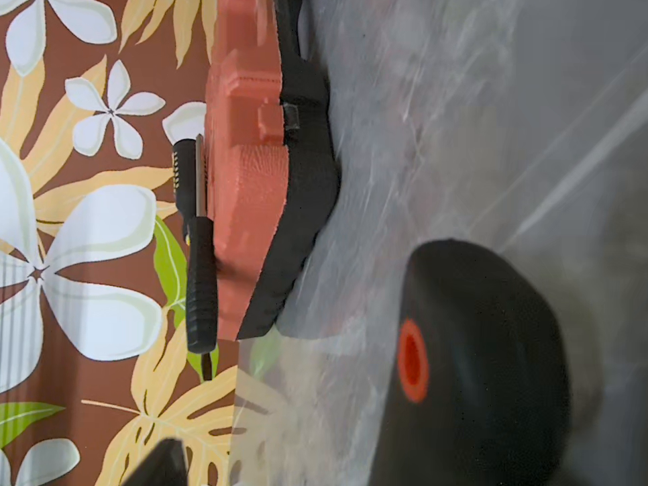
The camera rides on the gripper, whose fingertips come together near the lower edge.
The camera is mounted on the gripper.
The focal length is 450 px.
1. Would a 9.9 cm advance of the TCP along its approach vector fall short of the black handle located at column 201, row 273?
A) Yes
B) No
A)
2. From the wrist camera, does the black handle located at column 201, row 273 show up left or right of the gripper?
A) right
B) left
B)
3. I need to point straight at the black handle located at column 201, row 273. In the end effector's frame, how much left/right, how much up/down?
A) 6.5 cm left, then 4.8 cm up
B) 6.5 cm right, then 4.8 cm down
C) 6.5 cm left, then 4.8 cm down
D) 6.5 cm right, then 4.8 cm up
C)
